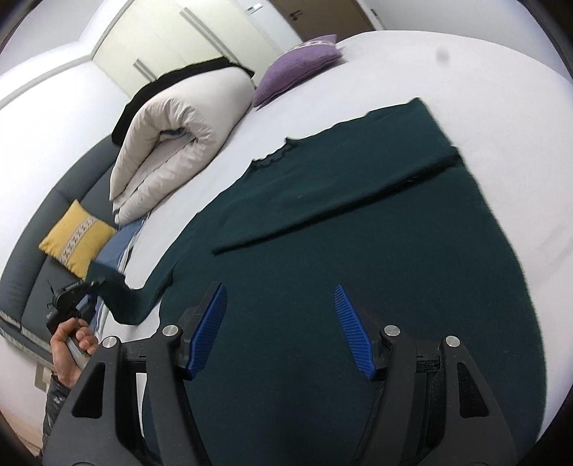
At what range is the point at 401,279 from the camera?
16.1cm

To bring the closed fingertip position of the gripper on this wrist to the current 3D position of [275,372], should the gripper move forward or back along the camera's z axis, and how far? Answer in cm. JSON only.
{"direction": "forward", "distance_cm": 4.5}

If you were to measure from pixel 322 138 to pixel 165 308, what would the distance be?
405mm

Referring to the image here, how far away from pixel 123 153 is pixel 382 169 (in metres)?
1.04

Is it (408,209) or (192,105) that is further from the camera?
(192,105)

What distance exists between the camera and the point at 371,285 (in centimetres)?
17.5

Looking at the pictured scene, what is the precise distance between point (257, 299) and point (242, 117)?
36.17 inches

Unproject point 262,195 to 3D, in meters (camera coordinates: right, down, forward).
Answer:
(-0.030, -0.053, 0.354)

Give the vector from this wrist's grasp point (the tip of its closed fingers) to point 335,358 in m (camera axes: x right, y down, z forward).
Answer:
(0.043, 0.070, 0.026)

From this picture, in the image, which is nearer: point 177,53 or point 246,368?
point 246,368

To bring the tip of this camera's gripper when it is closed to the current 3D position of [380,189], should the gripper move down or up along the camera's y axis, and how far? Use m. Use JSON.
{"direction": "up", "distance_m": 0.079}

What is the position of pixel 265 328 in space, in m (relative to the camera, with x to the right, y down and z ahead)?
(-0.016, 0.103, 0.211)

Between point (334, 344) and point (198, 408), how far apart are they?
180 mm

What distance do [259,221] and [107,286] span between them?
361 millimetres

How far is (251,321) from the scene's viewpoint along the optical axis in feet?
0.74

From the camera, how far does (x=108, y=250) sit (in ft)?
2.92

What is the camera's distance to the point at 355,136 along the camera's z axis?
304 mm

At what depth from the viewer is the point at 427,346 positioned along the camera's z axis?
0.06 meters

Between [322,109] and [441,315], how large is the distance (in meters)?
0.47

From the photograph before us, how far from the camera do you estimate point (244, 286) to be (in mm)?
264

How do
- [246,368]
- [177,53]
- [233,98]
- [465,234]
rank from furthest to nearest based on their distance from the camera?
[177,53]
[233,98]
[246,368]
[465,234]

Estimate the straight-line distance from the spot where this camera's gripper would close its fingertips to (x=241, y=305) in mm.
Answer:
139

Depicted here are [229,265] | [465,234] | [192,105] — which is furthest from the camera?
[192,105]

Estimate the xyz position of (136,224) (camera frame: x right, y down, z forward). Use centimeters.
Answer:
(-77.1, -2.3, 99.6)

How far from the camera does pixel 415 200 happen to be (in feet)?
0.62

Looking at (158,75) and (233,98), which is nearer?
(233,98)

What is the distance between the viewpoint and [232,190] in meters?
0.45
